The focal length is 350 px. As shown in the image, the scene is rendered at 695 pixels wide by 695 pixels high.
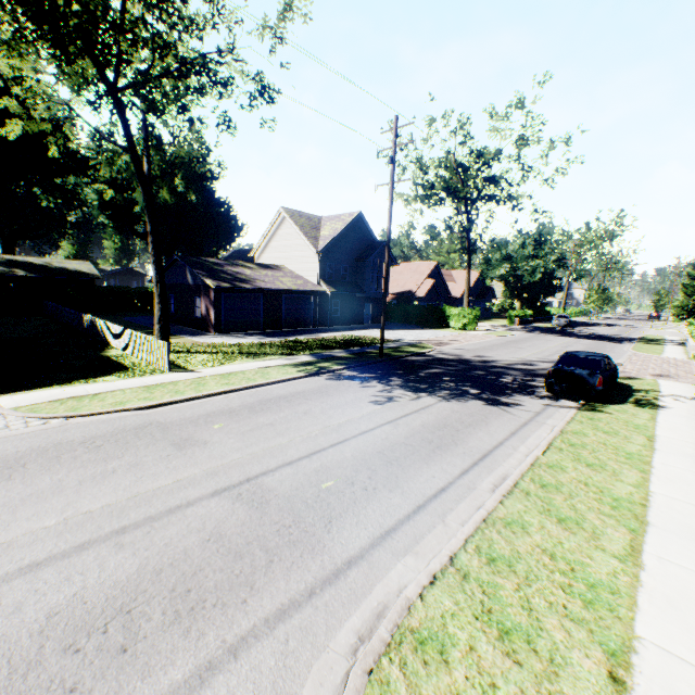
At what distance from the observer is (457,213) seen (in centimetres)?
3844

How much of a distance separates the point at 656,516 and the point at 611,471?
1.52 meters

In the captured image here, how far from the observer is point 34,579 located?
13.8 feet

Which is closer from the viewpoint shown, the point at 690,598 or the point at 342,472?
the point at 690,598

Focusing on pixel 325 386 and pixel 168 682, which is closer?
pixel 168 682

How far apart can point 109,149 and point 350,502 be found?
874 inches

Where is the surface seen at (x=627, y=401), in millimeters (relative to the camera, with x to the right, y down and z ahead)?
(10216, 1964, 12695)

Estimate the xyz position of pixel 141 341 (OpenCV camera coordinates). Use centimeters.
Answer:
(-920, -27, 1553)

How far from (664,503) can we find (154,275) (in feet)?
65.1

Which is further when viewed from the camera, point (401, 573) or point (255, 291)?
point (255, 291)

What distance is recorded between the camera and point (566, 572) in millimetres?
4586

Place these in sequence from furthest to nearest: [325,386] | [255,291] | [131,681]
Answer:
[255,291] → [325,386] → [131,681]

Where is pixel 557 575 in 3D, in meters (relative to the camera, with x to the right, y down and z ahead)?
(2.75, 2.97, 4.54)

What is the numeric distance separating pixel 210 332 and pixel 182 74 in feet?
51.6

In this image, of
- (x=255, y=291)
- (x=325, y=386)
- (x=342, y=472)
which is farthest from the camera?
(x=255, y=291)

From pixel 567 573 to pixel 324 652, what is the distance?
3297 mm

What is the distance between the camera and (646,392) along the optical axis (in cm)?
1407

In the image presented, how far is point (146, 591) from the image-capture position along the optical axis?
4113 mm

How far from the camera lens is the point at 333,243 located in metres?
32.9

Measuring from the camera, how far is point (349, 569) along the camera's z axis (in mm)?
4617

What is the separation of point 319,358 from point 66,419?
1063 cm

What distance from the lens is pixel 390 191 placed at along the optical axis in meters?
17.6

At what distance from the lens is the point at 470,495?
646 centimetres
